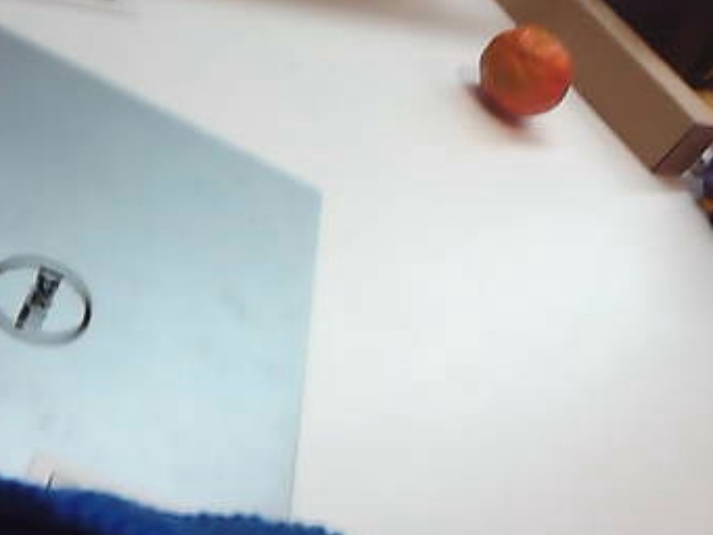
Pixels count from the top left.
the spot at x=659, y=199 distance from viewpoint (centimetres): 87.1
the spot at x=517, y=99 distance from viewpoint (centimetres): 78.6
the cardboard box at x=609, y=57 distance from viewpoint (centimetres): 93.5
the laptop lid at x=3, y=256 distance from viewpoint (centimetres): 37.7
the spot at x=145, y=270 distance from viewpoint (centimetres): 41.4
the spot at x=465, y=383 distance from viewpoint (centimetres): 51.5
